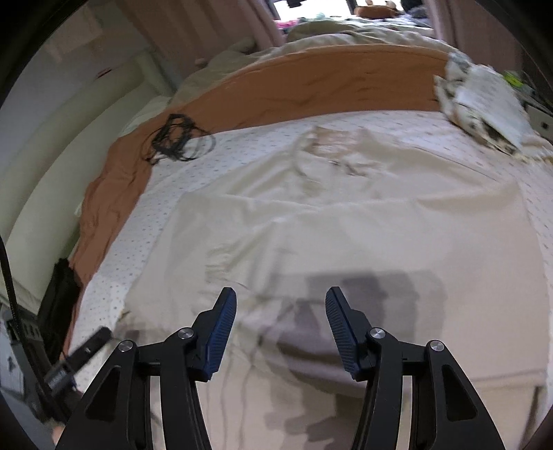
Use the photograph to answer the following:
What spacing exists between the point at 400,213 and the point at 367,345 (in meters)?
0.230

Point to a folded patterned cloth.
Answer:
(484, 104)

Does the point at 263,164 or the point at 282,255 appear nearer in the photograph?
the point at 282,255

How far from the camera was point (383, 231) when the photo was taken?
0.793 ft

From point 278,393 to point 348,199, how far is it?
10.48 inches

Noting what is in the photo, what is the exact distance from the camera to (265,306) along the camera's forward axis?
240mm

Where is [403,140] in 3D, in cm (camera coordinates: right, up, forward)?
(23.4, 18.1, 31.8)

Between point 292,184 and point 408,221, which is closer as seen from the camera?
point 408,221

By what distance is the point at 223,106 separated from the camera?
55.6cm

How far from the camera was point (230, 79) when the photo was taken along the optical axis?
519mm

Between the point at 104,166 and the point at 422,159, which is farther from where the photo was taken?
the point at 104,166

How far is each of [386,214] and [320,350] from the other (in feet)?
0.615

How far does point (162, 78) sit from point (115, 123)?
0.494 meters

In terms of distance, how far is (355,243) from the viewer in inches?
9.65

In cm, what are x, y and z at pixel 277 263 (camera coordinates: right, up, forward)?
(-0.1, -3.3, 26.8)

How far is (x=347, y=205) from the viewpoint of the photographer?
0.938ft

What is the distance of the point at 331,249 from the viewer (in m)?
0.252

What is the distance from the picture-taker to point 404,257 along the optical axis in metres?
0.214
